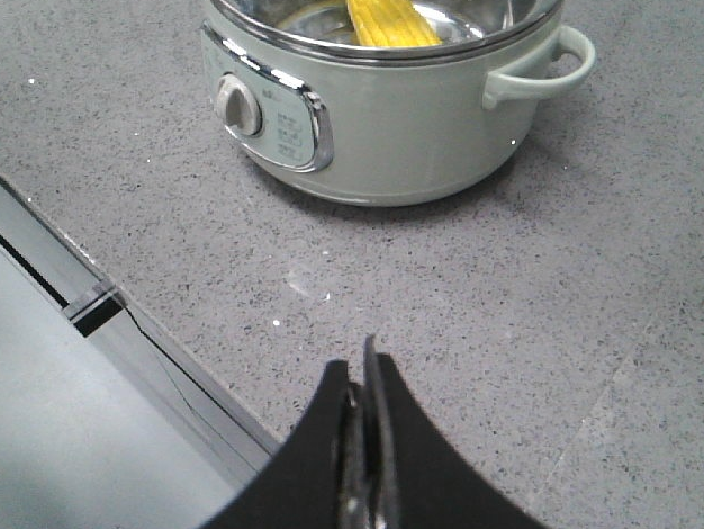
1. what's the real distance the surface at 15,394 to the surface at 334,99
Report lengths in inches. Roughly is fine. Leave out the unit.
44
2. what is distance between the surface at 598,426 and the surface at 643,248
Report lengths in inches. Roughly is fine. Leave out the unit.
6
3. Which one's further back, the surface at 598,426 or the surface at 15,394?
surface at 15,394
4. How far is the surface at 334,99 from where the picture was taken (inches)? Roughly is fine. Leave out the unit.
12
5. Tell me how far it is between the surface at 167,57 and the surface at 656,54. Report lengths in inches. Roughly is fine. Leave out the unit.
18
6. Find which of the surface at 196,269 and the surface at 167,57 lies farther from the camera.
surface at 167,57
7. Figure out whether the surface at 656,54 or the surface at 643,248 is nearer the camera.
surface at 643,248
